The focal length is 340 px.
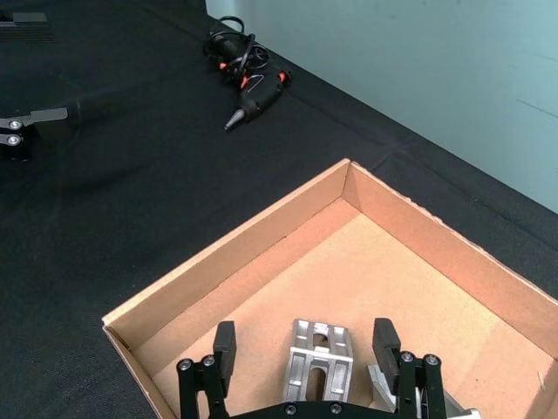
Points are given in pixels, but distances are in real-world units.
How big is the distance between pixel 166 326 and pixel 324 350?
100mm

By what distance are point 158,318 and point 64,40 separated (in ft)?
1.413

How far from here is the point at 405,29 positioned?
59.2 cm

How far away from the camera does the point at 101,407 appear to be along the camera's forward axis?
7.38 inches

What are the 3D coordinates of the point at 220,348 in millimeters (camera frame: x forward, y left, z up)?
(141, 24, -57)

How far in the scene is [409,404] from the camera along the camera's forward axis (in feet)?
0.388

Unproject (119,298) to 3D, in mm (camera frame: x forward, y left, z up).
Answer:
(228, 106, -59)

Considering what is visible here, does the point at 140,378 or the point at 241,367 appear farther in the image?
the point at 241,367

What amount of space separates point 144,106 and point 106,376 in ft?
0.887

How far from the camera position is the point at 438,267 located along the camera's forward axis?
25.2cm

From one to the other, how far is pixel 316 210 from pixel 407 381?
0.545 feet

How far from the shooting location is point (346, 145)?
0.345 meters

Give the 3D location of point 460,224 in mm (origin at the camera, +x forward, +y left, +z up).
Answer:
(287, -153, -12)

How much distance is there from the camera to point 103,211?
0.896 ft

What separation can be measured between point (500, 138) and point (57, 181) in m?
0.627

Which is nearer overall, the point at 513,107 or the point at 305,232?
the point at 305,232

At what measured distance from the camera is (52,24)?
47.5cm

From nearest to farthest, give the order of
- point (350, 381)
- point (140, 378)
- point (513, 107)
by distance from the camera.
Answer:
point (140, 378) → point (350, 381) → point (513, 107)

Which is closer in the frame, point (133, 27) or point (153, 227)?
point (153, 227)

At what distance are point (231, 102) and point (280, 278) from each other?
0.222 metres

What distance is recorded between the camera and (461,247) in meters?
0.230

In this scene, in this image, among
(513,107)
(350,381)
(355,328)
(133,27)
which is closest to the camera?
(350,381)

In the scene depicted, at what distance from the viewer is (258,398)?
19.3cm
